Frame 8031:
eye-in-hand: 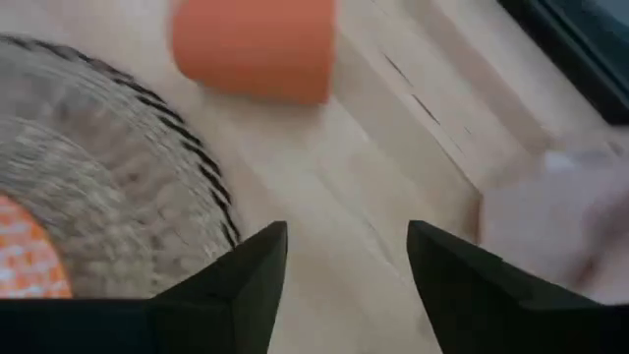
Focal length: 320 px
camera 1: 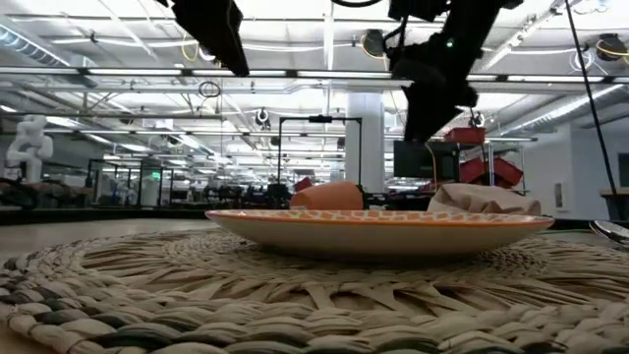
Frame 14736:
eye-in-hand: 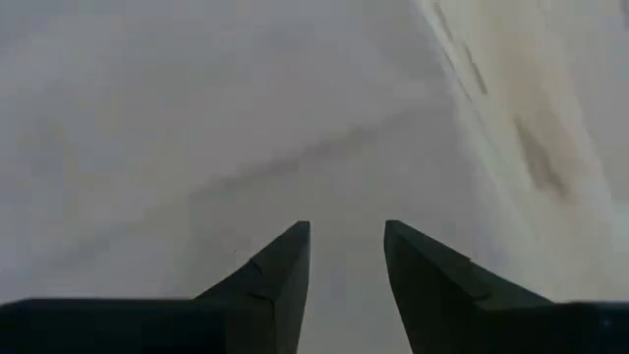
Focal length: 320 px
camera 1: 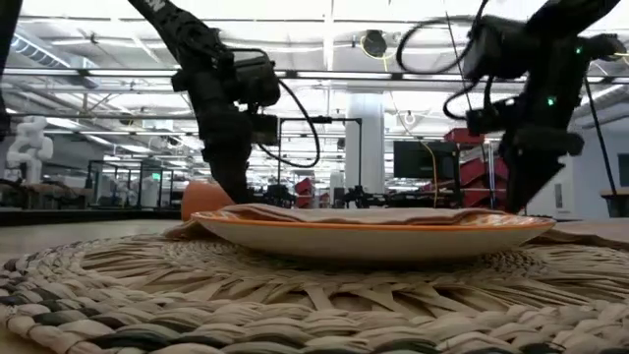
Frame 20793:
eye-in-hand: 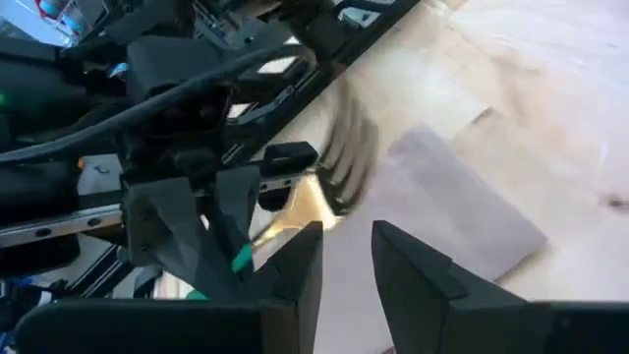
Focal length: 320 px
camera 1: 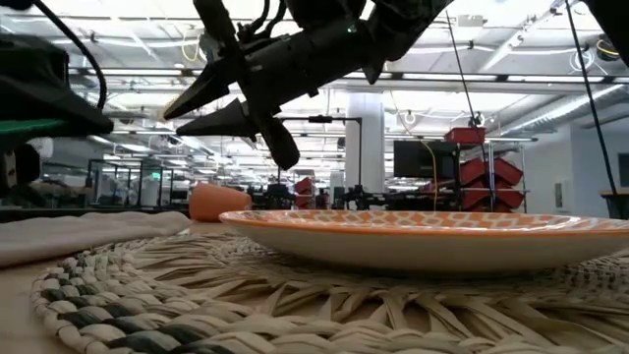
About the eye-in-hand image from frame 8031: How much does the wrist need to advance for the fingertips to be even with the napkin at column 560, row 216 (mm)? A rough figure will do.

139 millimetres

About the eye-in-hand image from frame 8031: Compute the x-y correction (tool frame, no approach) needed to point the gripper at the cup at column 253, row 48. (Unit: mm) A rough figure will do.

49 millimetres left / 62 millimetres up

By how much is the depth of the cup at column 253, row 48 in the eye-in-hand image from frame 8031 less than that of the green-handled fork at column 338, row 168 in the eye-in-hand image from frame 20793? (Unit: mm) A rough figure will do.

98 millimetres

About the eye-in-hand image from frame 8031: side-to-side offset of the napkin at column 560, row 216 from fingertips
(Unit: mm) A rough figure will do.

192 millimetres right

